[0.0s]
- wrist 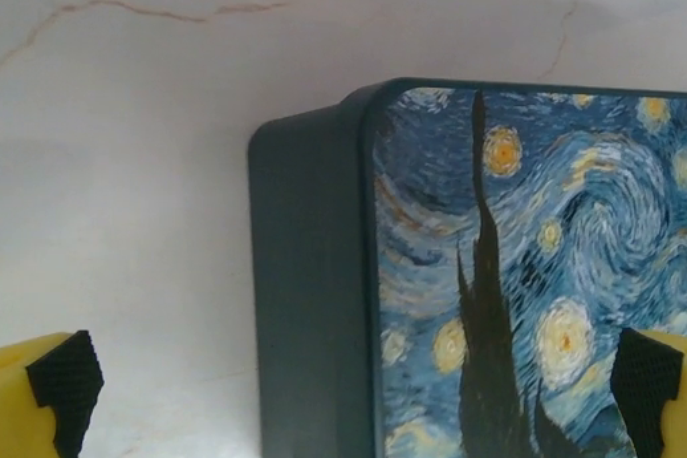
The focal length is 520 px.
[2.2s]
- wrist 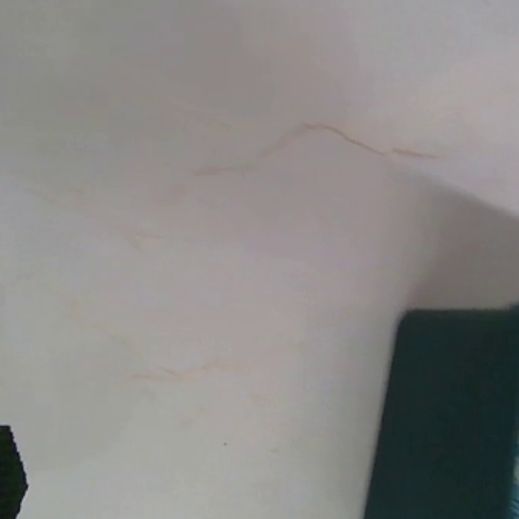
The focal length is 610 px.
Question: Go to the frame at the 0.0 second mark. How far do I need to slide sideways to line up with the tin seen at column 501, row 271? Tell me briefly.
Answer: Best guess: 0.04 m right.

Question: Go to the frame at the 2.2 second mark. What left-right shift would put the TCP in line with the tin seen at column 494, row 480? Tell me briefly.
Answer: About 0.06 m right, I think.

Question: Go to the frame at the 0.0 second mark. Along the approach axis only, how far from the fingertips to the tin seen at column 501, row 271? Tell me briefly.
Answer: 0.03 m ahead.

